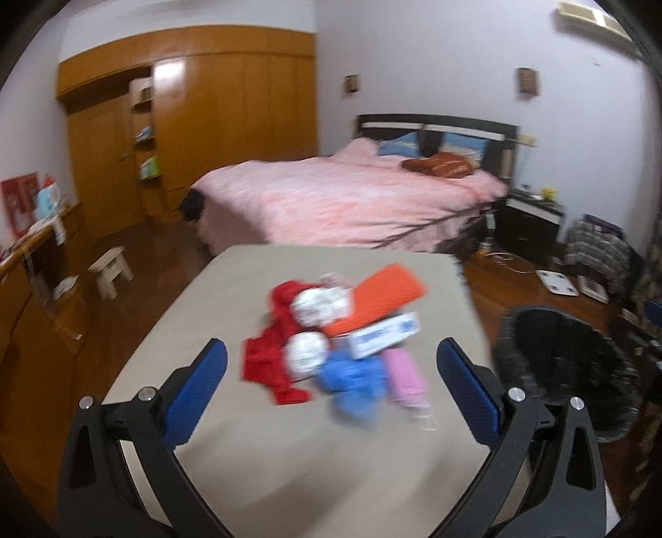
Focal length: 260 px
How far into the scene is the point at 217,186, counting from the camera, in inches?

I'd estimate 52.7 inches.

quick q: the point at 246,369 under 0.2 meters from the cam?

no

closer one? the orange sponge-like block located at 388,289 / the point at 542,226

The orange sponge-like block located at 388,289, it seems.

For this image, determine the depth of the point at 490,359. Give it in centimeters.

Approximately 30.7 centimeters.

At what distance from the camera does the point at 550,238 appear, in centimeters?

Somewhere near 137.5 centimeters.

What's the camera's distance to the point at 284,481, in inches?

The depth is 7.3 inches.

